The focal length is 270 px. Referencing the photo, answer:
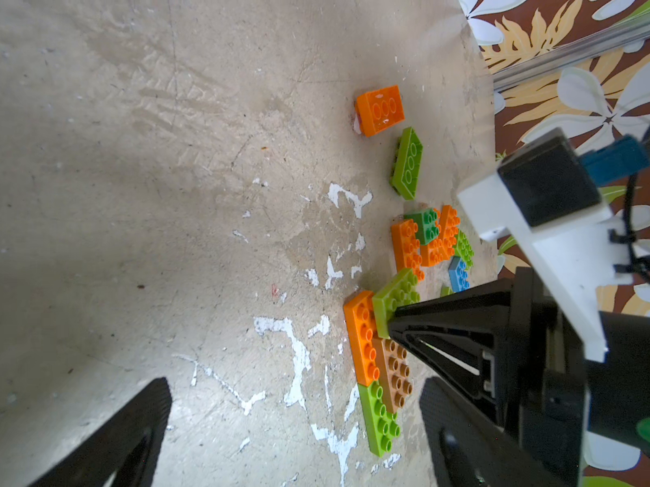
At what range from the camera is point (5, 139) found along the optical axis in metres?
0.080

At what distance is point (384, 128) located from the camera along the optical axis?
0.805 feet

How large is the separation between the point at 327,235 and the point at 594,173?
0.452 ft

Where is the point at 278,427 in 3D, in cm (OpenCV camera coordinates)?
(-2.9, 10.5, 16.6)

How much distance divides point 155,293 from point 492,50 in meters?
0.828

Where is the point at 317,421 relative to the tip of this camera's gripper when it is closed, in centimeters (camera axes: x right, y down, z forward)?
(0.3, 6.7, 9.7)

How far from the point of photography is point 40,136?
0.086 m

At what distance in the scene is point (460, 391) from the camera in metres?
0.184

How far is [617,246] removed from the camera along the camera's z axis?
13.4cm

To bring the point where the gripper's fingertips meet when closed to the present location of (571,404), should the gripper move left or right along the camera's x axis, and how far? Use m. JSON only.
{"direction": "right", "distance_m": 0.106}

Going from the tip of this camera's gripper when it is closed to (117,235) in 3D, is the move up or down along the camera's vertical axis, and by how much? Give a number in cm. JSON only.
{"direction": "up", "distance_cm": 5.2}

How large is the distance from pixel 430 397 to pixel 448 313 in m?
0.095

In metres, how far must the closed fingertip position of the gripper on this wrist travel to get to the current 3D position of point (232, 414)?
0.071

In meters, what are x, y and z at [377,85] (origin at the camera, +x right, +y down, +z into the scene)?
(0.049, -0.142, 0.267)

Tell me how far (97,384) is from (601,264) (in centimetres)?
22.2

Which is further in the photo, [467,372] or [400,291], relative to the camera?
[400,291]

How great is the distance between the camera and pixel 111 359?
0.102 m

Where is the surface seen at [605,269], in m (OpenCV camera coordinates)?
(0.127, 0.011, 0.138)

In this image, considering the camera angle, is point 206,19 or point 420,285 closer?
point 206,19

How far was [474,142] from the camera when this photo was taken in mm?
530

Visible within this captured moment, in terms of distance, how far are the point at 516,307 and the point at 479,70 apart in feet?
1.978

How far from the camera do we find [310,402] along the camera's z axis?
187 mm

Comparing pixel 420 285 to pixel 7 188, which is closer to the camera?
pixel 7 188

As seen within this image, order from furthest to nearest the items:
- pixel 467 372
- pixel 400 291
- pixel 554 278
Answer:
pixel 400 291, pixel 467 372, pixel 554 278

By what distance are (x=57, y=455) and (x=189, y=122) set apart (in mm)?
134

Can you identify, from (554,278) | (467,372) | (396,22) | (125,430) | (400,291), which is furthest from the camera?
(396,22)

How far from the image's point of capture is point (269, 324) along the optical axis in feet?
0.531
